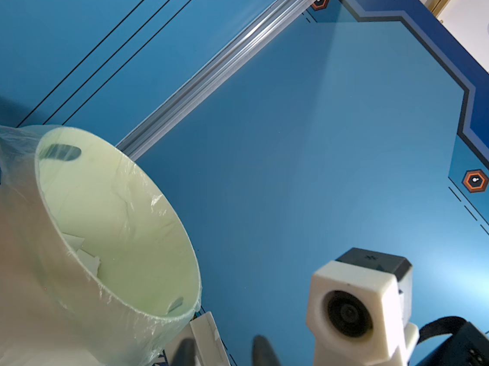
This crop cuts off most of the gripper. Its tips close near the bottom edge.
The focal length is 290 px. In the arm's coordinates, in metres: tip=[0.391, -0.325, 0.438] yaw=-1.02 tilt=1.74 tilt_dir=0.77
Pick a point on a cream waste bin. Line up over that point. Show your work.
Cream waste bin: at (59, 290)
Spot straight below the gripper: (217, 359)
Error right in the picture ≈ -0.040 m
Error up in the picture ≈ 0.140 m
Picture right, in the arm's axes = (cos(yaw), sin(yaw)) = (cos(-1.02), sin(-1.02)) = (0.523, -0.852)
Picture up, in the arm's axes = (-sin(yaw), cos(yaw)) = (0.852, 0.523)
Move = error right × picture right + error up × picture up = -0.040 × (0.523, -0.852) + 0.140 × (0.852, 0.523) = (0.098, 0.107) m
Target = tip + move = (0.391, -0.325) + (0.098, 0.107) = (0.489, -0.218) m
Distance to move = √(0.098² + 0.107²) = 0.145 m
Lined up already (within 0.02 m)? 0.145 ≥ 0.02, so no
